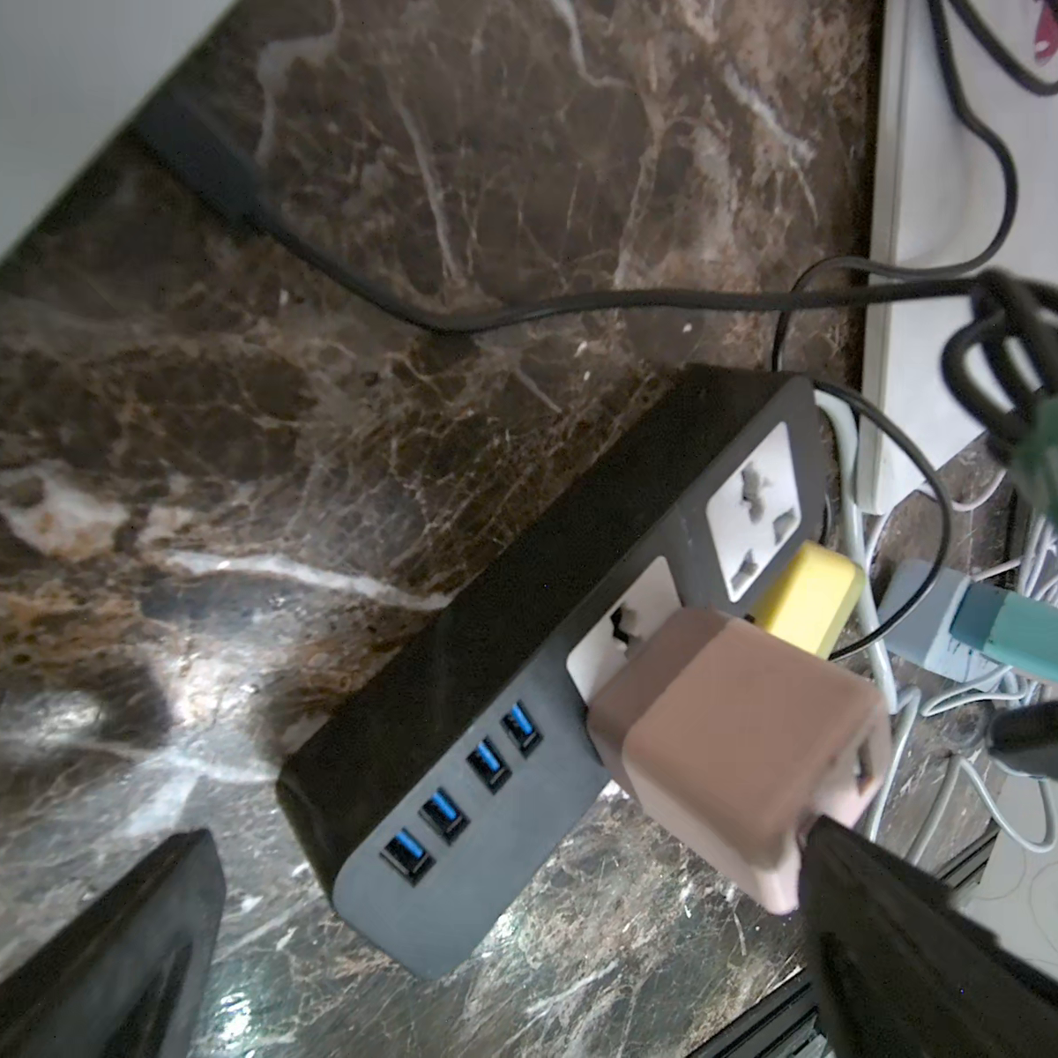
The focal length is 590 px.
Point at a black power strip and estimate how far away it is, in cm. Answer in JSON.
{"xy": [449, 777], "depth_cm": 11.3}
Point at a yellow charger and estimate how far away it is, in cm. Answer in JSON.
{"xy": [807, 604], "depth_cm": 18.7}
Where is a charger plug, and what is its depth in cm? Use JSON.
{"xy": [736, 733], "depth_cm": 11.2}
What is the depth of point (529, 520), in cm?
14.9
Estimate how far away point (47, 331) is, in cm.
8.6
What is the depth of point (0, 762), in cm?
9.6
